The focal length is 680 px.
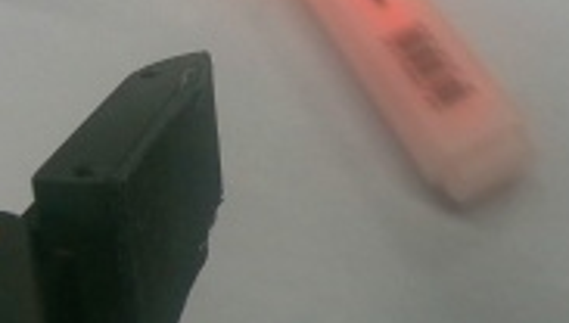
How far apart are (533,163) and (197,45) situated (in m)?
0.088

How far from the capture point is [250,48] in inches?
6.81

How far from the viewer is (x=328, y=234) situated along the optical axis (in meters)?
0.147

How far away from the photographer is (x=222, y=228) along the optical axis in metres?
0.151

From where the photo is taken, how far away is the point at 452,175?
14.0 centimetres

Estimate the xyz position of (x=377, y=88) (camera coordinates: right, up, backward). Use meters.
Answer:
(0.021, 0.017, -0.152)

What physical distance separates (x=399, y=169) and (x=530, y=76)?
4.2cm

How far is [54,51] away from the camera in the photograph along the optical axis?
0.179 m

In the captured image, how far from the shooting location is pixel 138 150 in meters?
0.077

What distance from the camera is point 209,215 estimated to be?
0.329ft

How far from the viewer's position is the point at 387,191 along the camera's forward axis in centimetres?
15.0

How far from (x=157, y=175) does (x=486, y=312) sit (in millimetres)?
83

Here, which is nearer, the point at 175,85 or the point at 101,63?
the point at 175,85

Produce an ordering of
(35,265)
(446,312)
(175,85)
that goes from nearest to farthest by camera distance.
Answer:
(35,265), (175,85), (446,312)

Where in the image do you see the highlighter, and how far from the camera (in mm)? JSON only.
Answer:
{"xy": [374, 10], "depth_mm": 155}

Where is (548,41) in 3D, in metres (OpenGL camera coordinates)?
(0.068, 0.030, -0.164)

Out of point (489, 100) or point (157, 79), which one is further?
point (489, 100)
